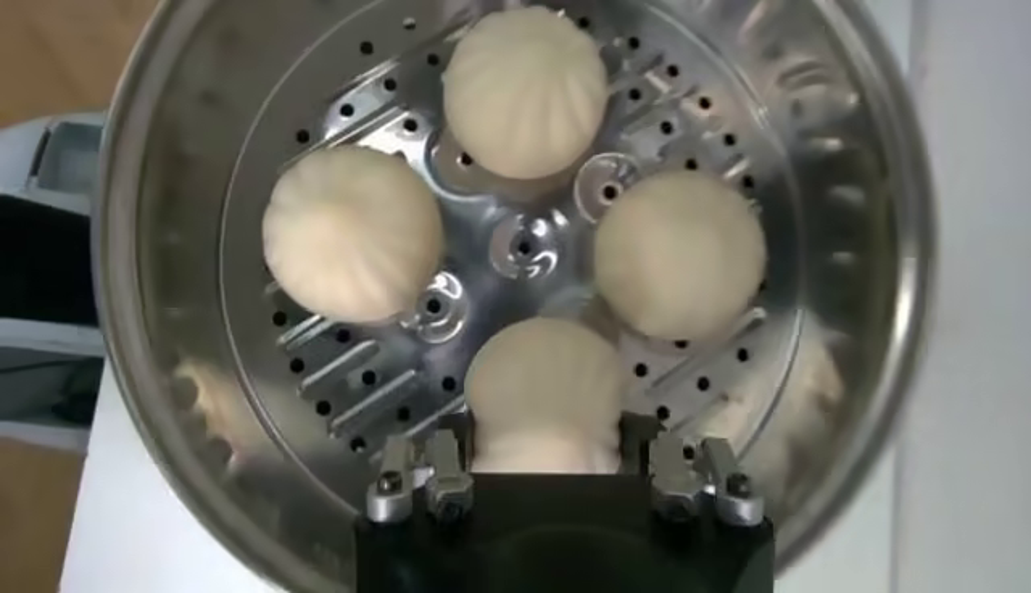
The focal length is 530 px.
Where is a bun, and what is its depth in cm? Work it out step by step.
Position in the image: (545, 387)
Endpoints: (467, 395), (621, 395)
Span in the image = 621 − 467 = 154 px
Actual span ≈ 6.5 cm
Depth = focal length × actual span / span in the image = 530 × 6.5 / 154 = 22.4 cm
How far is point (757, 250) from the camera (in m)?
0.219
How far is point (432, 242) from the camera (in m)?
0.225
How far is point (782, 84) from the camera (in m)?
0.233
